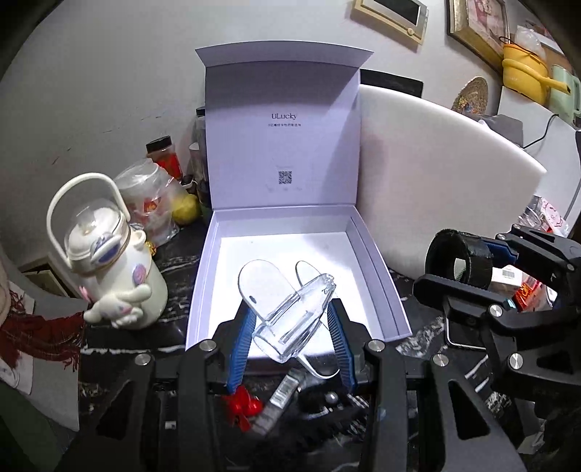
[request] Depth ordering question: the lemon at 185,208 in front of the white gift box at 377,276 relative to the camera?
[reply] no
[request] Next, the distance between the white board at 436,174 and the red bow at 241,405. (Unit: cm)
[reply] 32.9cm
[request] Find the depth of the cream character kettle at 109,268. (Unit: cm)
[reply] 16.4cm
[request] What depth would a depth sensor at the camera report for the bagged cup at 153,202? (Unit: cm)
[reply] 30.6cm
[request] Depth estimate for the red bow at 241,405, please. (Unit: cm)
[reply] 16.5cm
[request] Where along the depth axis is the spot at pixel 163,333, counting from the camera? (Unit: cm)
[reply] 23.9cm
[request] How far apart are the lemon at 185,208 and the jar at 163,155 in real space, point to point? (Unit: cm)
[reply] 15.1cm
